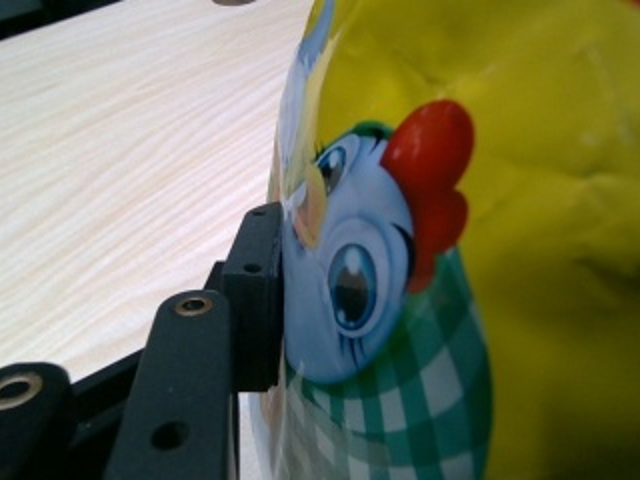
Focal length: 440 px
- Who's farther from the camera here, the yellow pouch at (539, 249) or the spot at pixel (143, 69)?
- The spot at pixel (143, 69).
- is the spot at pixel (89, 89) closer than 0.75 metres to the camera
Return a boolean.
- True
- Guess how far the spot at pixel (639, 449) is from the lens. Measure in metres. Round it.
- 0.05 metres.
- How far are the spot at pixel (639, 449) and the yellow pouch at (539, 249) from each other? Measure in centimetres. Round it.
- 2 centimetres.
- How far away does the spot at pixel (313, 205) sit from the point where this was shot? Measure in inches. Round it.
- 3 inches.
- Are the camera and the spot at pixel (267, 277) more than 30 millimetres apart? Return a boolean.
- True
